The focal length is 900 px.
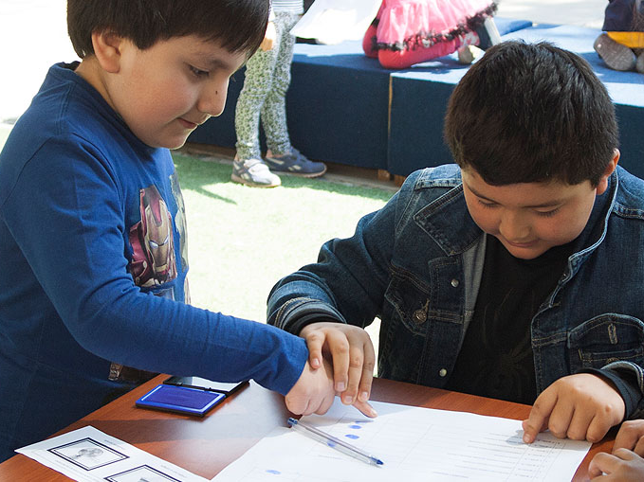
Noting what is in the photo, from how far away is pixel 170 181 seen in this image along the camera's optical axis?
54.1 inches

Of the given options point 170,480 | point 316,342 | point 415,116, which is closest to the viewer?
point 170,480

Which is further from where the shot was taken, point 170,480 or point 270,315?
point 270,315

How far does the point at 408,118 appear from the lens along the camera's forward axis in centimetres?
408

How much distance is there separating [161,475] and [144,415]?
0.15 m

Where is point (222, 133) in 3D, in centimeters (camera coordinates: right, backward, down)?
(-51, -467, -55)

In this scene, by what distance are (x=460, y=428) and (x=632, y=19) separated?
132 inches

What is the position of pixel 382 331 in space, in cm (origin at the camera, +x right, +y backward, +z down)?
(9, -138, 14)

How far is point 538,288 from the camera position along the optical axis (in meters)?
1.32

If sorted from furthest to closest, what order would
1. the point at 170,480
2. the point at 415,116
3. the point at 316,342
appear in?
1. the point at 415,116
2. the point at 316,342
3. the point at 170,480

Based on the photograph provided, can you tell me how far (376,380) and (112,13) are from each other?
0.59 m

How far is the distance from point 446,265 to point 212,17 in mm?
485

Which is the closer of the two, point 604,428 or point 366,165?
point 604,428

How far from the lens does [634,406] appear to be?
105 cm

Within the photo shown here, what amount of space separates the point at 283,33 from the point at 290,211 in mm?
883

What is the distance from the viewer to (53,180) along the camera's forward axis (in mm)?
1077

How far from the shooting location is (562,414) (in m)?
1.02

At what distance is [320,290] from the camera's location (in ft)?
4.32

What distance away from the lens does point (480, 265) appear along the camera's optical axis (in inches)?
52.2

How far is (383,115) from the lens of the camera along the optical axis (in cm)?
422

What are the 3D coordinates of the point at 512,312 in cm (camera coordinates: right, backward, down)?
(28, -132, 11)

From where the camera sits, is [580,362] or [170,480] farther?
[580,362]

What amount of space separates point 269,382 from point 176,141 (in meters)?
0.39
